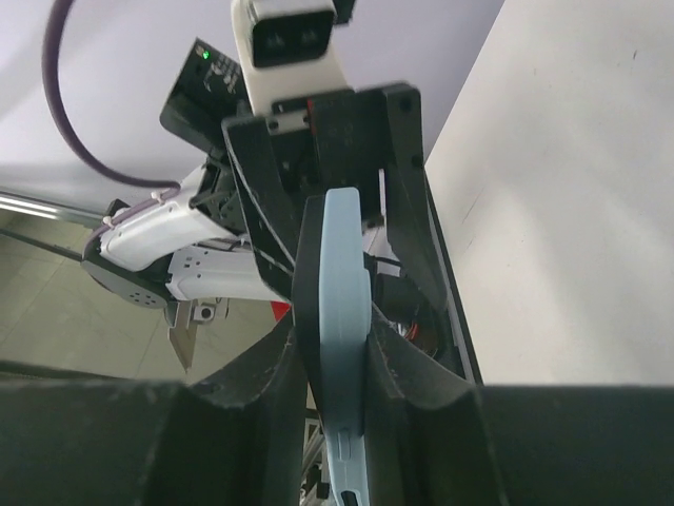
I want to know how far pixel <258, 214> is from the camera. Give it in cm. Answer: 23.1 cm, roughly.
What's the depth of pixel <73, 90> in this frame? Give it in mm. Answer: Depth: 681 mm.
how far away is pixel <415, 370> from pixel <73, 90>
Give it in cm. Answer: Looks like 81.3 cm.
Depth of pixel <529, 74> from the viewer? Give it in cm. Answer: Estimated at 42.3 cm.
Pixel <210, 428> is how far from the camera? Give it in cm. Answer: The camera is 3.6 cm from pixel <210, 428>.
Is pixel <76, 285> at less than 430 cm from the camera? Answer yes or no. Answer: yes
